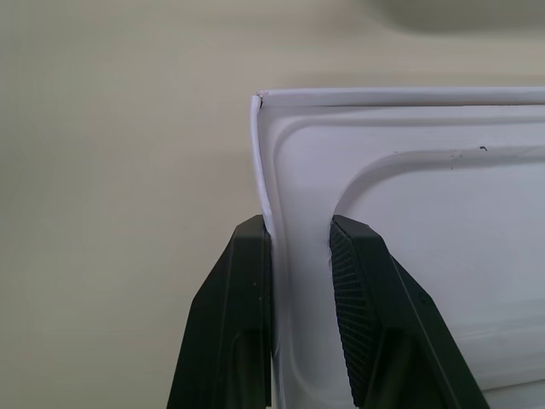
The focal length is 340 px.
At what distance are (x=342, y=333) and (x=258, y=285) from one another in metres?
0.026

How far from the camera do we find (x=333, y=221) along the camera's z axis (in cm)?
8.5

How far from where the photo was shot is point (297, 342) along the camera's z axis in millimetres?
86

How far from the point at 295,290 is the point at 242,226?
0.024 metres

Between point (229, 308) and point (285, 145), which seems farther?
point (285, 145)

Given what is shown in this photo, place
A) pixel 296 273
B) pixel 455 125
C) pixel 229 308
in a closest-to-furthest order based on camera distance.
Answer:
pixel 229 308
pixel 296 273
pixel 455 125

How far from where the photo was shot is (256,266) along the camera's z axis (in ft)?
0.228

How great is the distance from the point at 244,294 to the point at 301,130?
6.5 cm

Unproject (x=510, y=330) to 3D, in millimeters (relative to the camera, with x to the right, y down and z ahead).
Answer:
(72, 37, 99)

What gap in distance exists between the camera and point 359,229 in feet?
0.265

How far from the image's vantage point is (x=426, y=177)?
0.114 metres

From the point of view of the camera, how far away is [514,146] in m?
0.122

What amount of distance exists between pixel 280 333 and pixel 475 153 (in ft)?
0.309

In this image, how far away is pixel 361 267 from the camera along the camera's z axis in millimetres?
69

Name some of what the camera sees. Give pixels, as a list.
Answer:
- thin white insert [409, 256]

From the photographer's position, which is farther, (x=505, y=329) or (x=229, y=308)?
(x=505, y=329)

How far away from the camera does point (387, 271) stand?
0.068 meters

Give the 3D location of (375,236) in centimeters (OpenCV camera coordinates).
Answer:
(2.5, 0.7, 7.7)
